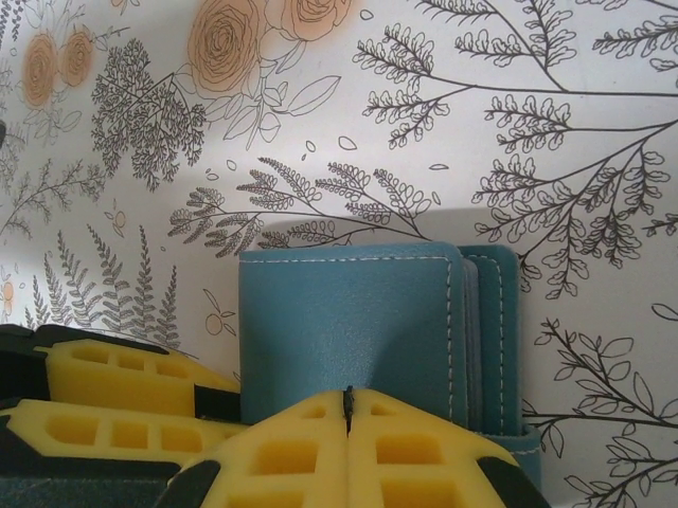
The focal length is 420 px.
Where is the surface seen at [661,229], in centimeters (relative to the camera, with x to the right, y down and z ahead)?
(6.5, -0.5, 8.3)

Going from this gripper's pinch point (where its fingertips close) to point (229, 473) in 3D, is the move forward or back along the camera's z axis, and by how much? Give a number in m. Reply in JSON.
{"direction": "back", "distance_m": 0.034}

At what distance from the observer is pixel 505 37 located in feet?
0.322

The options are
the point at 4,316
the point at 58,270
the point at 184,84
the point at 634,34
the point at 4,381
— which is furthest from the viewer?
the point at 4,316

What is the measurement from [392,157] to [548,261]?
4.8cm

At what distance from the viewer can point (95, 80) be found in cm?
19.4

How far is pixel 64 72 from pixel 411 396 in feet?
0.766

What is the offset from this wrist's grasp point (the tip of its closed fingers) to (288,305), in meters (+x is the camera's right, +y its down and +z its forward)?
(-0.016, -0.022, 0.019)

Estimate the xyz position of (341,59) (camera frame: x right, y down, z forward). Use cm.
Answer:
(0.0, -5.8, 12.3)

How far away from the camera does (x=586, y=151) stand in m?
0.090

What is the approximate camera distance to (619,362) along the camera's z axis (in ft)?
0.284

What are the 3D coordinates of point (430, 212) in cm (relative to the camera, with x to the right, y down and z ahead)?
(2.3, -1.1, 10.8)

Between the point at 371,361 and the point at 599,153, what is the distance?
0.225 feet

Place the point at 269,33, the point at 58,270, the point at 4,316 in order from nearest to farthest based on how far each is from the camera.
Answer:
the point at 269,33 → the point at 58,270 → the point at 4,316

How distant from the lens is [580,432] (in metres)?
0.090

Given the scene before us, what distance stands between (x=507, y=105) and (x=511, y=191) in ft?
0.067

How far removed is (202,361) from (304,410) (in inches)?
3.48

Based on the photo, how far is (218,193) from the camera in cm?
15.0

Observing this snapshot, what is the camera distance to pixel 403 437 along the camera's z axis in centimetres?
7.0

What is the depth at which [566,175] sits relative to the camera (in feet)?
0.301

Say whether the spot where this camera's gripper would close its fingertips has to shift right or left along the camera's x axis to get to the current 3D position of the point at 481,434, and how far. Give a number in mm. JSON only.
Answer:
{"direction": "right", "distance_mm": 30}

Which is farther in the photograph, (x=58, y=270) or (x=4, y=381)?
(x=58, y=270)

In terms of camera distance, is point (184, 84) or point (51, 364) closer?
point (51, 364)

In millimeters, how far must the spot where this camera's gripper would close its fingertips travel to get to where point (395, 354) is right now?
17

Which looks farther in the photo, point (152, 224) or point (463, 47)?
point (152, 224)

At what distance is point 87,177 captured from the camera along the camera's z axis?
0.652 feet
